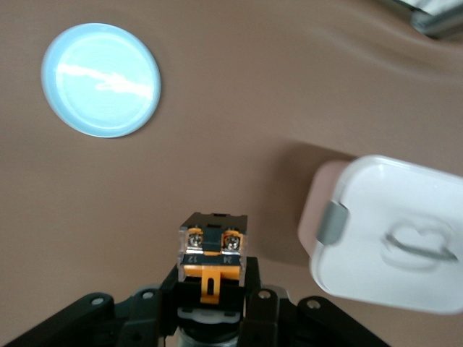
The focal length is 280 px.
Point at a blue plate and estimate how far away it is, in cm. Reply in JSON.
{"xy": [102, 79], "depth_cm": 48.4}
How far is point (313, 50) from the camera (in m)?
0.53
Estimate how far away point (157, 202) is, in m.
0.54
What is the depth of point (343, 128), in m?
0.56
